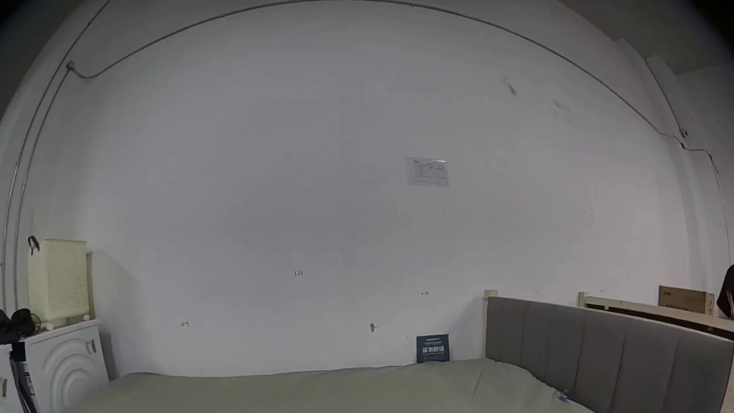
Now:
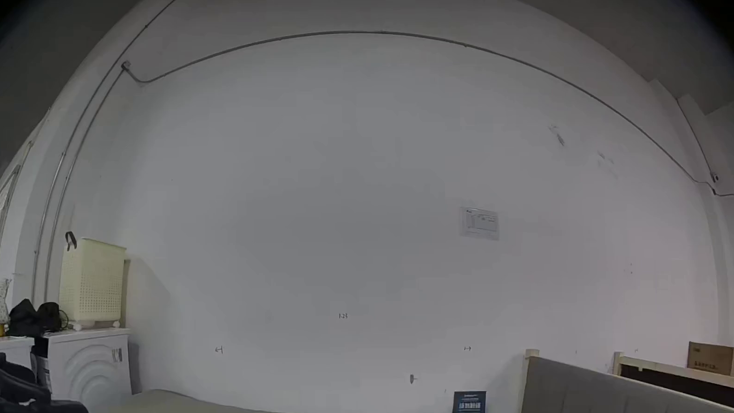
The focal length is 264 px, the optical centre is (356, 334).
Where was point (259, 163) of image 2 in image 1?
[206, 138]
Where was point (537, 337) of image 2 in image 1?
[494, 278]
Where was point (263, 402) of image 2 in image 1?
[232, 367]
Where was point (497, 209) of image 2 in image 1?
[445, 158]
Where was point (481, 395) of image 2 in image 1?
[444, 338]
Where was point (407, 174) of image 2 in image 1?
[351, 131]
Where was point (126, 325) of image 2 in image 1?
[96, 316]
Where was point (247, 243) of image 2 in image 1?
[200, 216]
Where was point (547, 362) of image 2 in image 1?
[505, 300]
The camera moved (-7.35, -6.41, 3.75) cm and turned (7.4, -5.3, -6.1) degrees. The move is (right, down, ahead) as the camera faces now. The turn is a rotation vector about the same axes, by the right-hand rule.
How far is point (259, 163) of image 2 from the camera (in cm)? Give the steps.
In image 1: (206, 138)
Lens distortion: too large to triangulate
Depth ≈ 117.4 cm
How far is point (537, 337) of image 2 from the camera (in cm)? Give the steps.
In image 1: (494, 278)
Lens distortion: too large to triangulate
Depth ≈ 119.3 cm
